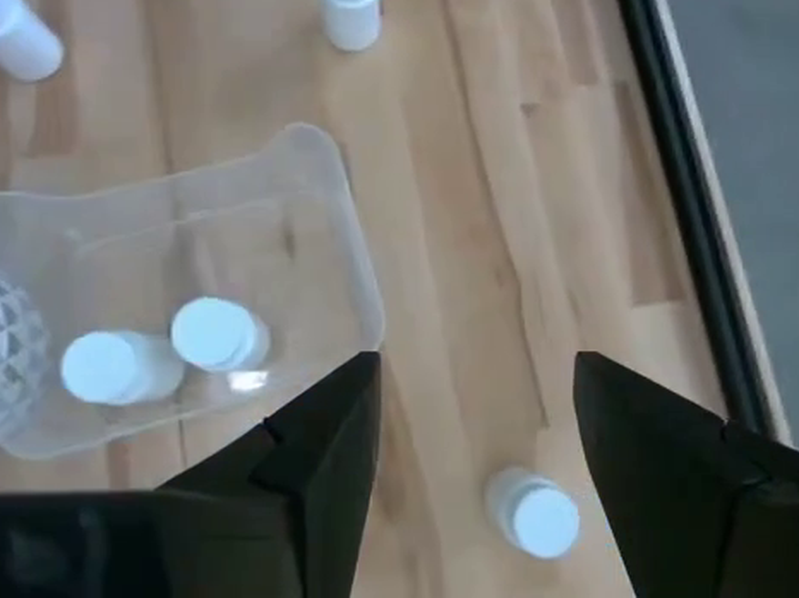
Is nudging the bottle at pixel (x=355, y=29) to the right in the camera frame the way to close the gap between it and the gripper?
Yes.
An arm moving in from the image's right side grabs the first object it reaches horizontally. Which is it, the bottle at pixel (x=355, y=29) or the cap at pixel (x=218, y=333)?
The bottle.
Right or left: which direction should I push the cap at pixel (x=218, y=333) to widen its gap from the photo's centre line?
Left.
